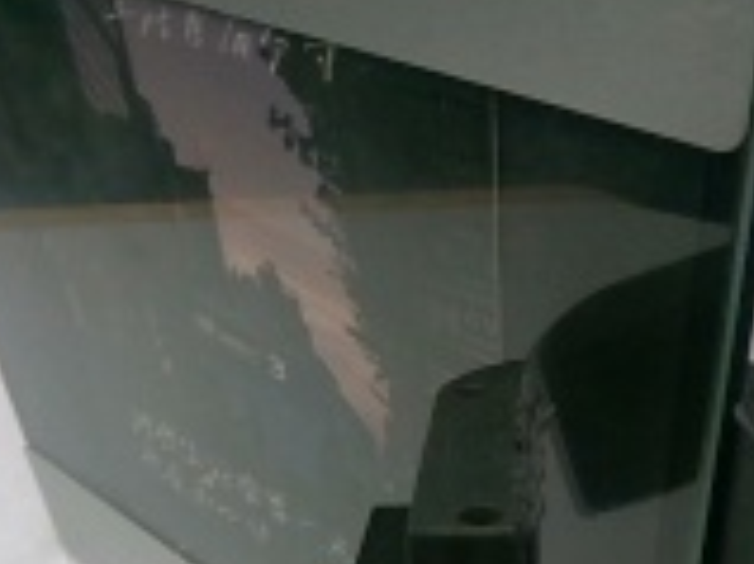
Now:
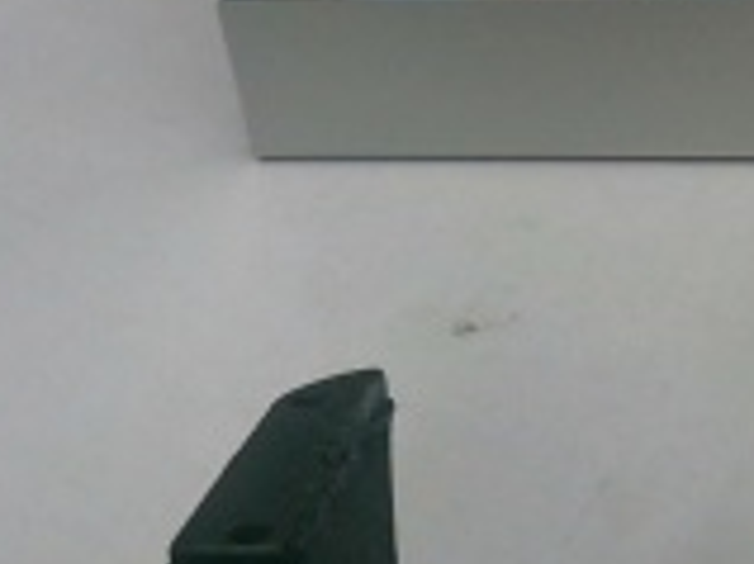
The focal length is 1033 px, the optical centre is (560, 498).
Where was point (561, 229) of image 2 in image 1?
out of view
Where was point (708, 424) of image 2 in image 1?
out of view
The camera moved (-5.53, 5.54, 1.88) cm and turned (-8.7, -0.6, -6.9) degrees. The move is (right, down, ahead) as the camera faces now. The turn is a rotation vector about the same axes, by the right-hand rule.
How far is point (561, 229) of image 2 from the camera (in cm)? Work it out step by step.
In image 1: out of view, so can't triangulate
Depth ≈ 18.2 cm
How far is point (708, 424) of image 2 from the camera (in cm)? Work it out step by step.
In image 1: out of view, so can't triangulate
Depth ≈ 15.7 cm
